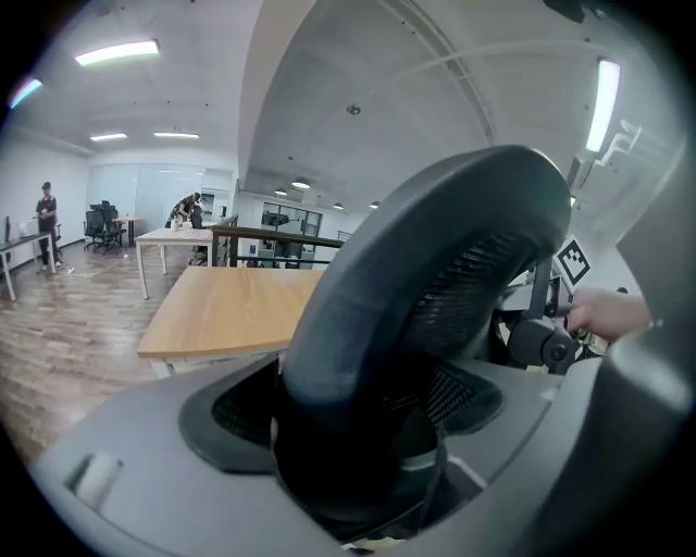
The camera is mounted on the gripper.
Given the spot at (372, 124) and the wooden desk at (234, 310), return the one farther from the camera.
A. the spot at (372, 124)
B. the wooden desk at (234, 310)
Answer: A.
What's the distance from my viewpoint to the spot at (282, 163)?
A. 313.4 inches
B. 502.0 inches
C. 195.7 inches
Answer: C.
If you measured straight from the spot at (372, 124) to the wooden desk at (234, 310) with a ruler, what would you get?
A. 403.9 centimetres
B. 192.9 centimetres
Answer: A.
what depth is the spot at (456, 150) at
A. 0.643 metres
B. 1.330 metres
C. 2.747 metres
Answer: C.
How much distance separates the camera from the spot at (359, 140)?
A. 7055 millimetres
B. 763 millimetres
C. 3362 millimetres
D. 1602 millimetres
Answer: C.
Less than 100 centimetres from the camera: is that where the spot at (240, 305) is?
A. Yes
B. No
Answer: A.
